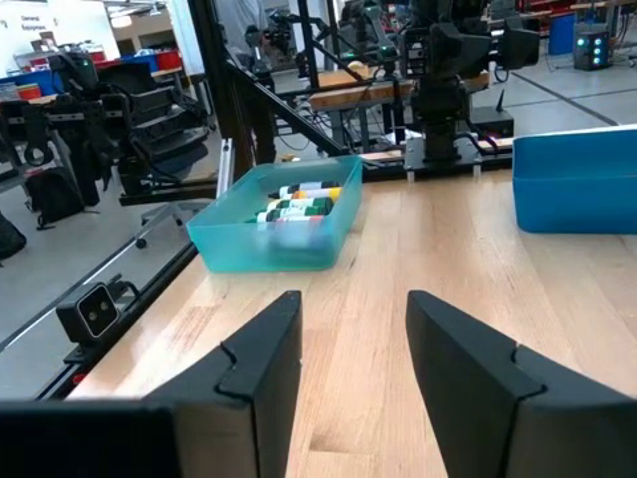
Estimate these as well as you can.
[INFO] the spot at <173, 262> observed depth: 0.591 m.
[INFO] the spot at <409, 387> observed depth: 0.322 m.
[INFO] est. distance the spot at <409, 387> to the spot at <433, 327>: 0.256 m.
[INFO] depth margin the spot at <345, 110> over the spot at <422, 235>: 1.535 m.
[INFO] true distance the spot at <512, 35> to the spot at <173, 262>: 0.523 m.
